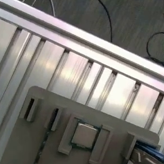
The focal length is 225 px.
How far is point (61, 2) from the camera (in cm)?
119.9
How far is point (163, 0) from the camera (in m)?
1.21
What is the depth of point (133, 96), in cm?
34.8
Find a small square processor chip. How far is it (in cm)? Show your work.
Pixel: (82, 134)
Edges: (81, 146), (89, 124)
Span in pixels = sqrt((89 - 81)^2 + (146 - 124)^2) = 23 px
True span ≈ 3.4 cm
Distance = focal length * true span / span in pixels = 225 * 3.4 / 23 = 33.3 cm
